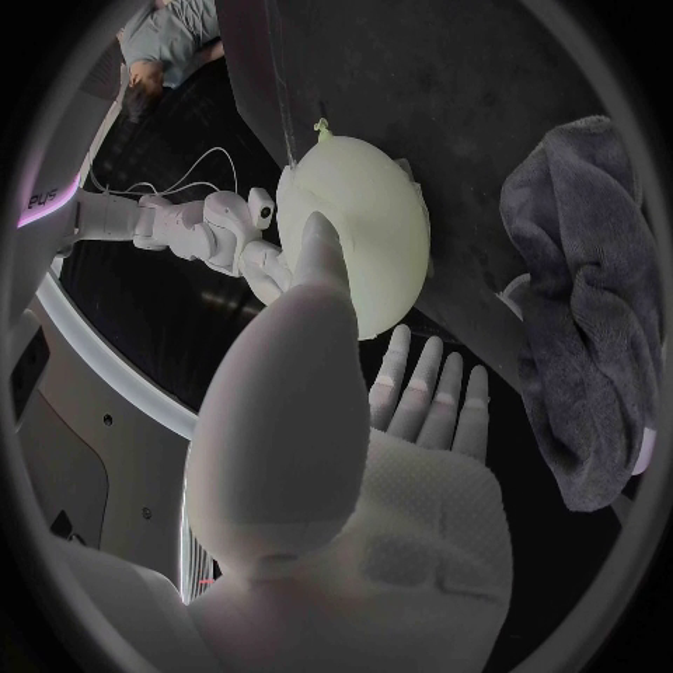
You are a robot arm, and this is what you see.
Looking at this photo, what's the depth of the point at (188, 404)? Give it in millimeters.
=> Roughly 1265 mm from the viewpoint.
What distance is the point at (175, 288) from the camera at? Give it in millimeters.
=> The depth is 915 mm.
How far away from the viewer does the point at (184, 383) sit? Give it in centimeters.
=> It's roughly 120.4 cm from the lens.
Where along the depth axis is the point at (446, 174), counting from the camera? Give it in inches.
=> 4.9 in.
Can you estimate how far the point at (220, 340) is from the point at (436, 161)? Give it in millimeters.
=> Close to 1420 mm.
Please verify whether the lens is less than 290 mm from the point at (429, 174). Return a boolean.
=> True
